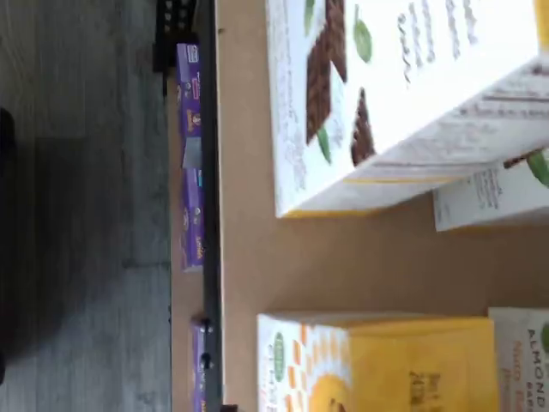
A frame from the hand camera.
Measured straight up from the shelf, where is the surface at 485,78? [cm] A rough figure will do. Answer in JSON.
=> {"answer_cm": 18}
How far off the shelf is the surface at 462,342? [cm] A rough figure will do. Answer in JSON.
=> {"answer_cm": 13}
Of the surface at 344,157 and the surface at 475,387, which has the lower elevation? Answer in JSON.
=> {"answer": "surface at 344,157"}
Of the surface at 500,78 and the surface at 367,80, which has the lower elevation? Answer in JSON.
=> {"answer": "surface at 367,80"}
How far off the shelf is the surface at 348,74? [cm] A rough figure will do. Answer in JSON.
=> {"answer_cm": 12}
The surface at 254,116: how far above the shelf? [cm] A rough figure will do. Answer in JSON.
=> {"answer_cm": 0}
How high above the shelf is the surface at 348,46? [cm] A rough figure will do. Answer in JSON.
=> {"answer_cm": 12}
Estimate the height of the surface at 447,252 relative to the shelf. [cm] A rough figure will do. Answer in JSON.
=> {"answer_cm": 0}
